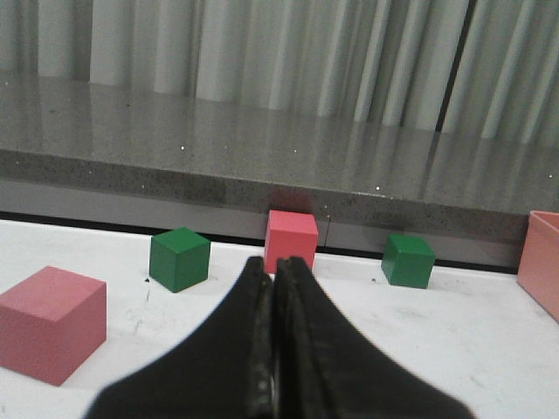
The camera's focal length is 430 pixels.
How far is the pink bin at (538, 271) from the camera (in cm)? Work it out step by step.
Actual size ≈ 11.9 cm
Edge pixels: (538, 211), (538, 302)
Apparent size = 302 - 211 = 91 px
Depth = focal length * actual size / apparent size = 430 * 11.9 / 91 = 56.2 cm
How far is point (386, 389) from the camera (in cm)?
6.1
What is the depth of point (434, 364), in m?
0.417
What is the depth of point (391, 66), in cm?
116.0
